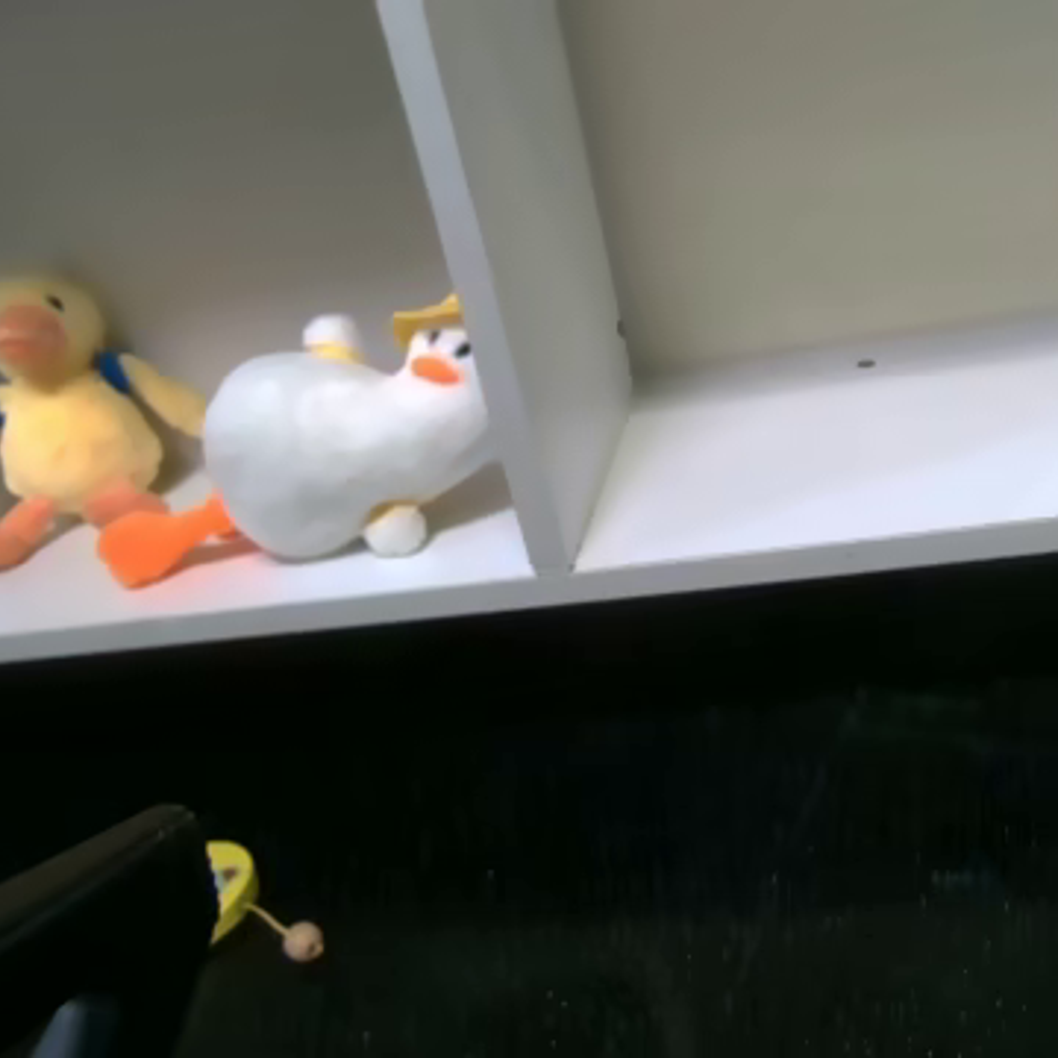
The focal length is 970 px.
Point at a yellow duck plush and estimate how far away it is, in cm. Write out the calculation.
Location: (77, 451)
Edge pixels: (34, 550), (100, 315)
Span in the image = sqrt((100 - 34)**2 + (550 - 315)**2) = 244 px
Actual span ~ 11.5 cm
Depth = focal length * actual span / span in the image = 970 * 11.5 / 244 = 45.7 cm
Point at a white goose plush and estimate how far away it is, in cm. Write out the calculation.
Location: (345, 442)
Edge pixels: (273, 352), (304, 555)
Span in the image = sqrt((304 - 273)**2 + (555 - 352)**2) = 205 px
Actual span ~ 7.5 cm
Depth = focal length * actual span / span in the image = 970 * 7.5 / 205 = 35.5 cm
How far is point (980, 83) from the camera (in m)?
0.427
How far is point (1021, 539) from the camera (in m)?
0.298
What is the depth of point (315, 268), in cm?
46.4
